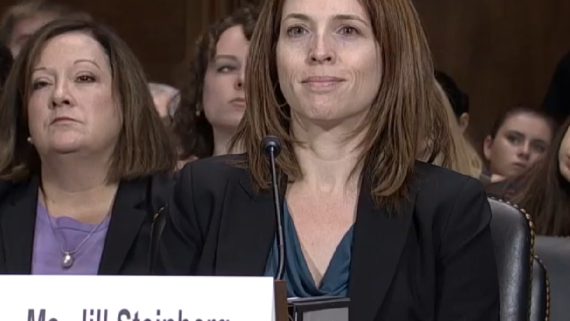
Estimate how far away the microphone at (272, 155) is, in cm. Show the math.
Opposite edges: (271, 135), (277, 280)
Actual span across the view ≈ 23.2 cm
Apparent span = √((277 - 271)² + (280 - 135)²) = 145 px
Focal length ≈ 2620 px
Distance = focal length × actual span / apparent span = 2620 × 23.2 / 145 = 419.2 cm
